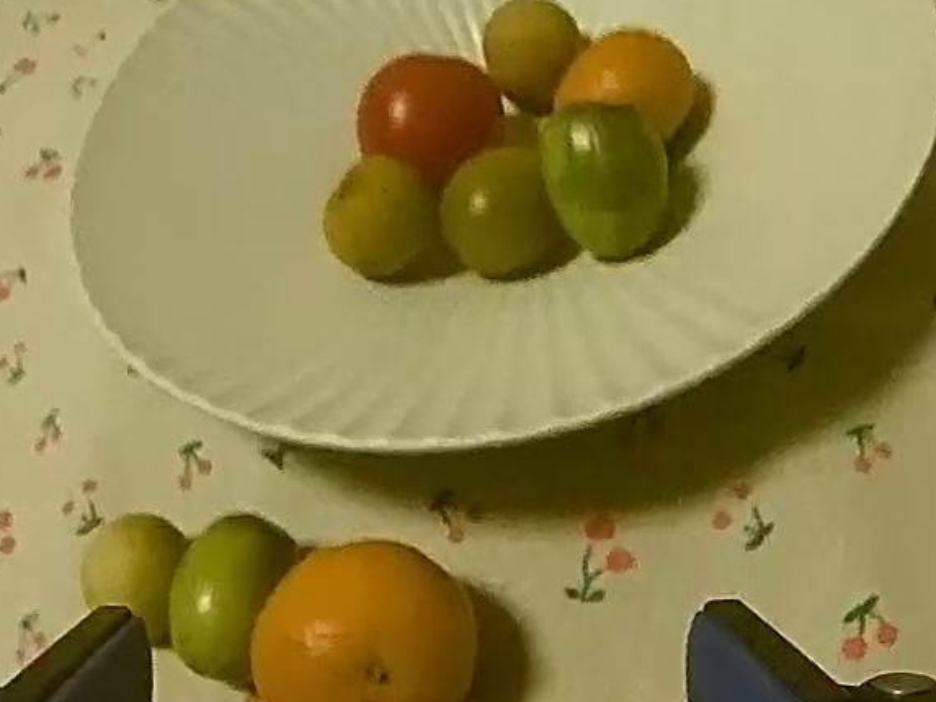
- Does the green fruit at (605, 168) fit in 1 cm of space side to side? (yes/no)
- No
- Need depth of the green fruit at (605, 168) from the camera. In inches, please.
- Approx. 10.0 in
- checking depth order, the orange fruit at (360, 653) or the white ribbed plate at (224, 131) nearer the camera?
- The orange fruit
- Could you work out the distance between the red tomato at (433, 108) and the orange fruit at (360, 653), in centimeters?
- Approx. 13.8 cm
